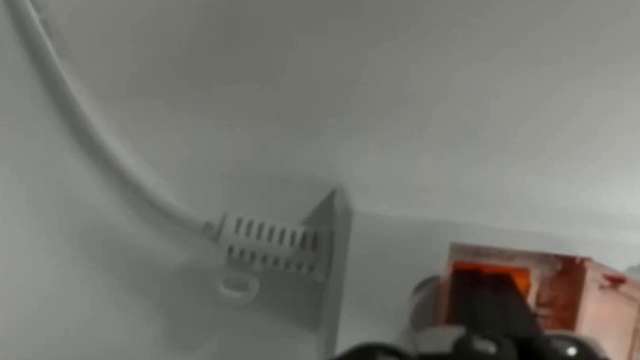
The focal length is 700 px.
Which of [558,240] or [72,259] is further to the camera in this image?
[72,259]

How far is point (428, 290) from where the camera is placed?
6.71 inches

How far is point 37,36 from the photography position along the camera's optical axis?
0.191 meters

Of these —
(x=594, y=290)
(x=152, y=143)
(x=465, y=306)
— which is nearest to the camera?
(x=465, y=306)

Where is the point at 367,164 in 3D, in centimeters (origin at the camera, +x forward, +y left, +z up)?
(20.0, -1.4, 0.4)

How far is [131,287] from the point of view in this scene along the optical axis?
0.201 m

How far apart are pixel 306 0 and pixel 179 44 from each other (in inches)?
1.43

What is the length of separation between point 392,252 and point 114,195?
0.081 metres

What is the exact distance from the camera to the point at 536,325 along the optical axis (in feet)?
0.444

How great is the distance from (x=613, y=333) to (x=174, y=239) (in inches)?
4.75

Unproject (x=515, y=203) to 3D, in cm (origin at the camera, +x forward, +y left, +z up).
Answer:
(20.2, -5.8, -0.7)

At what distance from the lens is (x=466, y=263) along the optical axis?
0.171 metres

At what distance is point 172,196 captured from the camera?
199 mm

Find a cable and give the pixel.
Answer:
(82, 119)

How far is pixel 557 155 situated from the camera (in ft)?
0.660

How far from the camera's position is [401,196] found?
0.201 metres

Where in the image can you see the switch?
(518, 279)
